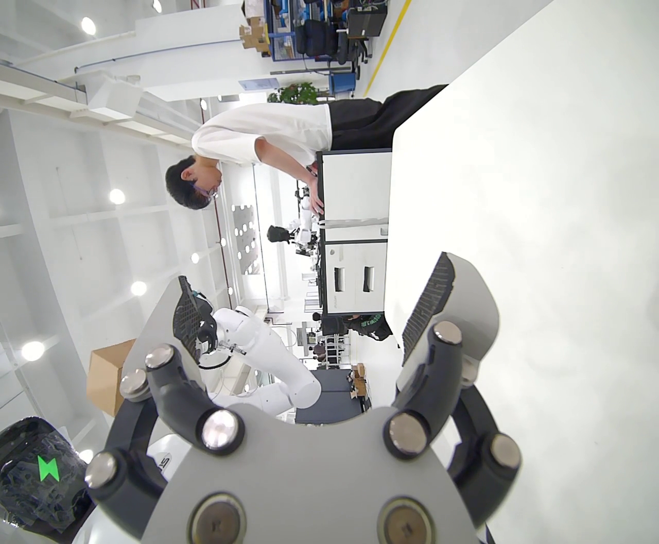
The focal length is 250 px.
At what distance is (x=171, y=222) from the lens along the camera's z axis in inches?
268.49

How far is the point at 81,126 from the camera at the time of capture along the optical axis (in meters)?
5.466

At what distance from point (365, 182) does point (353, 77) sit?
4.703 m

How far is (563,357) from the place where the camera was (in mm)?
203

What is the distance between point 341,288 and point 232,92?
6.785m

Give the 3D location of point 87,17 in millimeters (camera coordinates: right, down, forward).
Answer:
(-4444, -4868, 4120)

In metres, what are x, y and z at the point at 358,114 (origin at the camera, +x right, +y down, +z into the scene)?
(0.166, -0.634, 1.002)

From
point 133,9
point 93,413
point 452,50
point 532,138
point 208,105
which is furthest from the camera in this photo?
point 208,105

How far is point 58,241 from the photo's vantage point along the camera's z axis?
5.072m

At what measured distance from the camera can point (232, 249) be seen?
25.166 feet

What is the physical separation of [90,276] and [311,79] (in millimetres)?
6907

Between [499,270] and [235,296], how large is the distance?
27.305 feet

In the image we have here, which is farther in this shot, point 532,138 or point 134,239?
point 134,239

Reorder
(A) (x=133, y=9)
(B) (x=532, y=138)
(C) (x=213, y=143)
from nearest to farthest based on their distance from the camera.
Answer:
(B) (x=532, y=138), (C) (x=213, y=143), (A) (x=133, y=9)

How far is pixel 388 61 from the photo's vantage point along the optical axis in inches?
106.56

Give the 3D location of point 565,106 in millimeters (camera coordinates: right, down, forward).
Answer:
(212, -137, 186)

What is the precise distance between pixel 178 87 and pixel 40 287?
520.3 centimetres

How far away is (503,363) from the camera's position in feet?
0.934

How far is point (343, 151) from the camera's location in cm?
91.9

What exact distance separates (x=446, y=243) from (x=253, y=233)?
24.946 feet

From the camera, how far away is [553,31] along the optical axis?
181mm

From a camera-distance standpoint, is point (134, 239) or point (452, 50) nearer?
point (452, 50)
